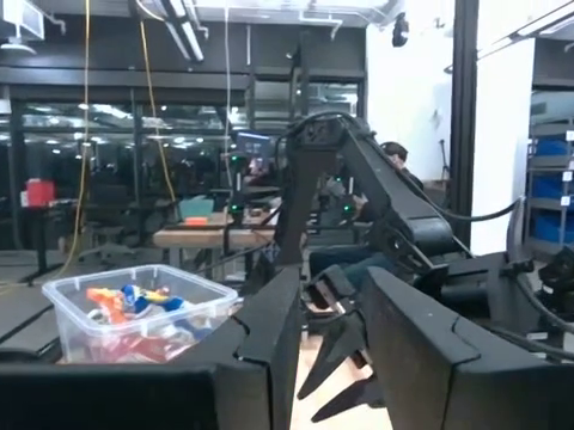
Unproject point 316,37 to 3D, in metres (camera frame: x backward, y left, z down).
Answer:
(-4.923, -0.377, -2.259)

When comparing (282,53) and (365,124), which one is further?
(282,53)

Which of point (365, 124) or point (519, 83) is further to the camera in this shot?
point (519, 83)

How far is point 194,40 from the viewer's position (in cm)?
379.2

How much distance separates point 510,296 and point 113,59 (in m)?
4.988

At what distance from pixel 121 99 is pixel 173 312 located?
4.602m

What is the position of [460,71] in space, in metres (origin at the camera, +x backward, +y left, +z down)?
(-0.719, -0.329, -0.273)

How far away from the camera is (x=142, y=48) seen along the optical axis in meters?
4.462

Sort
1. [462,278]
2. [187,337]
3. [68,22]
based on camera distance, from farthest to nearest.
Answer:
[68,22], [187,337], [462,278]

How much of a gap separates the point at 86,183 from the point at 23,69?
1400 mm

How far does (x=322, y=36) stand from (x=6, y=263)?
14.993 feet

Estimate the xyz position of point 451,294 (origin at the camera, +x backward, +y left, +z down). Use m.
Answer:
(-0.368, -0.160, 0.077)

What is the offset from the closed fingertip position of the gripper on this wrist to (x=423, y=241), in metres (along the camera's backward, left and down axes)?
(-0.298, -0.132, 0.009)

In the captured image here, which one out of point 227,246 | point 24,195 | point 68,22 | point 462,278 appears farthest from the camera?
point 68,22

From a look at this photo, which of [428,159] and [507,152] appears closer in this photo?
[507,152]

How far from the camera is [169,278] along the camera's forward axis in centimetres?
64.6

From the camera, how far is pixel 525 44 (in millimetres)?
4213

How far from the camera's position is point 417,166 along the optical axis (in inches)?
190.63

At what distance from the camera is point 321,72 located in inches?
195.08

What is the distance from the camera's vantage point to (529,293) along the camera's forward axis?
13.61 inches

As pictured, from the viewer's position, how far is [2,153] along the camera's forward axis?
4.378 meters

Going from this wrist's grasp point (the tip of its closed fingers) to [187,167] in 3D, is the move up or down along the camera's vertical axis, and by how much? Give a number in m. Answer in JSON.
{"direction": "up", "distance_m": 0.565}

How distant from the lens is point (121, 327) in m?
0.409

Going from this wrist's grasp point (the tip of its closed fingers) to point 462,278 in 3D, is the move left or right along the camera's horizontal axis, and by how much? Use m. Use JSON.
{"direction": "right", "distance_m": 0.156}

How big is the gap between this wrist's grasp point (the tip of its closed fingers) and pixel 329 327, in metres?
0.286

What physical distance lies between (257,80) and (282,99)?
37.2 centimetres

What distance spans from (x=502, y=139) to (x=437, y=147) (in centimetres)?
75.9
